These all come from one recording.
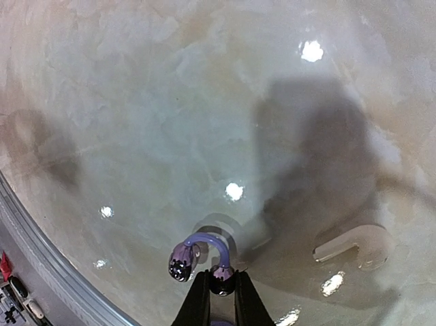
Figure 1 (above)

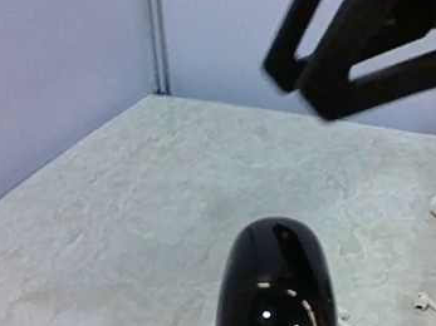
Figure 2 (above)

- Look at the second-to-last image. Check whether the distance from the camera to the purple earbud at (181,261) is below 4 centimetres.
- no
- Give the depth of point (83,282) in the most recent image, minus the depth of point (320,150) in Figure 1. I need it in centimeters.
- 38.4 centimetres
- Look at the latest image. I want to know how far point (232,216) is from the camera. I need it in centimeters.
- 54.4 centimetres
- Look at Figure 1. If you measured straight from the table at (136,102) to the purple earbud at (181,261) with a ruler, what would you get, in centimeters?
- 7.2 centimetres
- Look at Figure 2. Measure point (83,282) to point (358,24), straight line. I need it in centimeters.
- 43.5 centimetres
